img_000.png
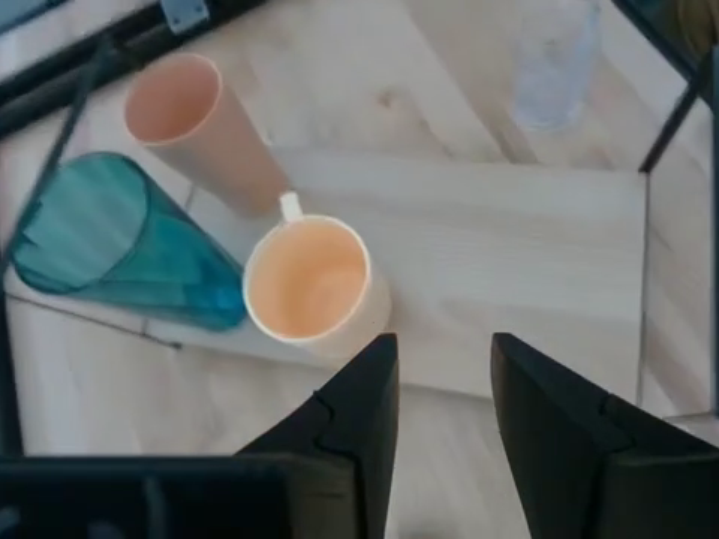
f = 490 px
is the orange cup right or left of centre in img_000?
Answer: left
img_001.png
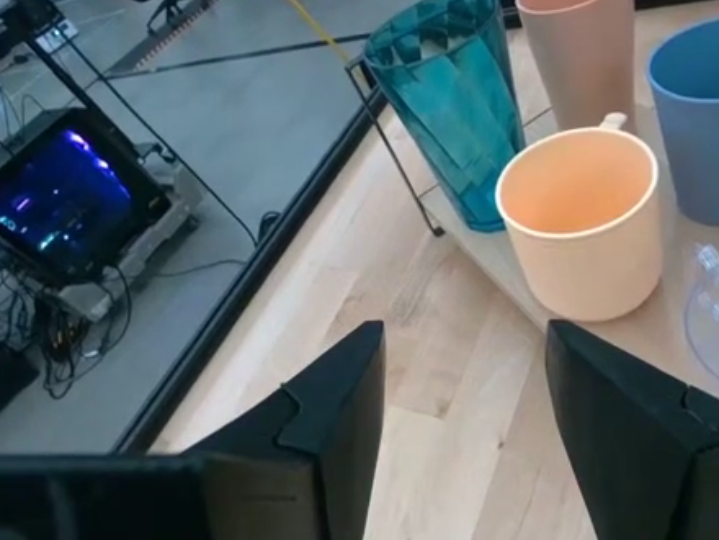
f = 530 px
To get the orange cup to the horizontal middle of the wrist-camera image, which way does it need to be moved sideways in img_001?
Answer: left
